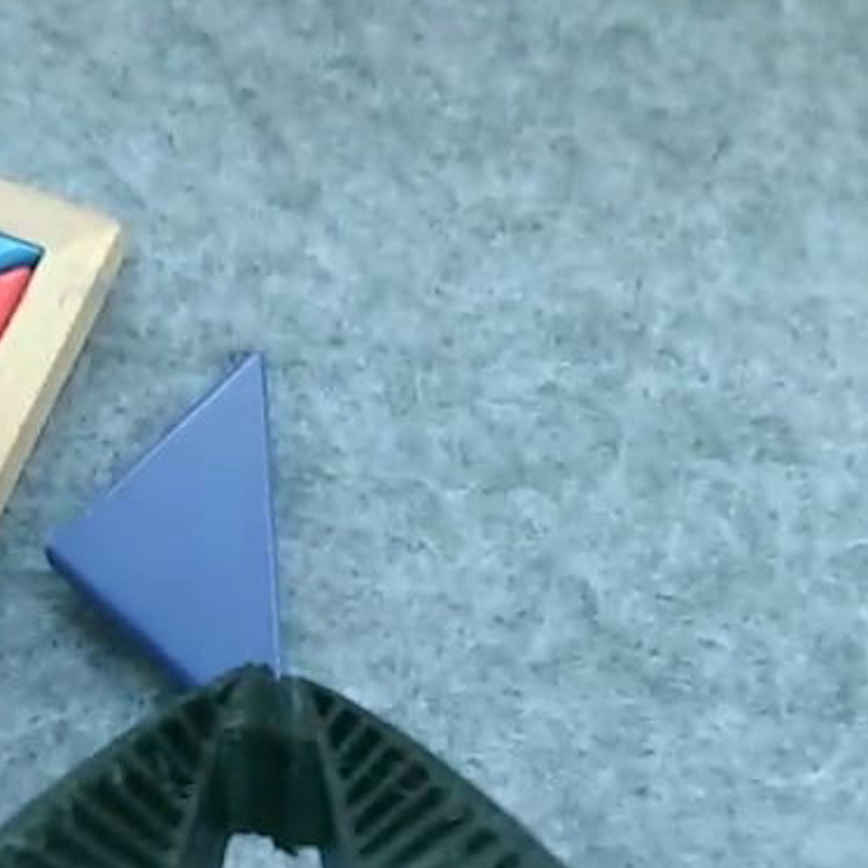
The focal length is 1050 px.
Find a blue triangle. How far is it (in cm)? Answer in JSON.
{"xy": [173, 547], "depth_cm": 15.6}
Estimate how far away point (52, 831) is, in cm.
9.6
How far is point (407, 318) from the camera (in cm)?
18.3
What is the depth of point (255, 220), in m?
0.186
